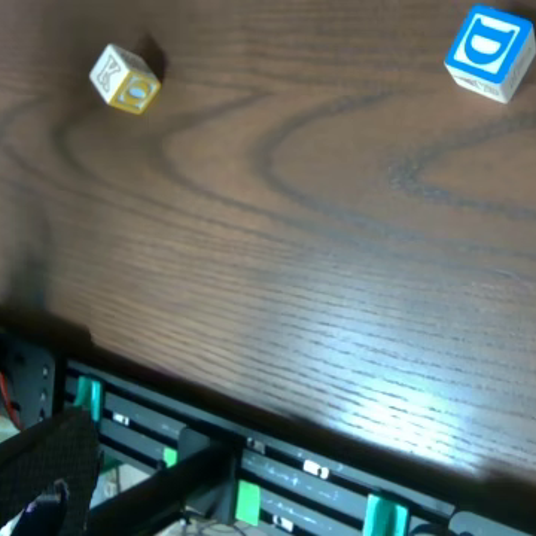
distance left right from fingers to the black rail at pixel column 298, row 462? Answer in a sentence.
Seen from the wrist camera, the black rail at pixel column 298, row 462 is offset from the fingertips by 1.6 centimetres left.
tcp to the black rail at pixel column 298, row 462 along the approach axis, how far
Answer in a sentence.
In the gripper's forward direction, the gap from the tips to the black rail at pixel column 298, row 462 measures 13.7 centimetres.
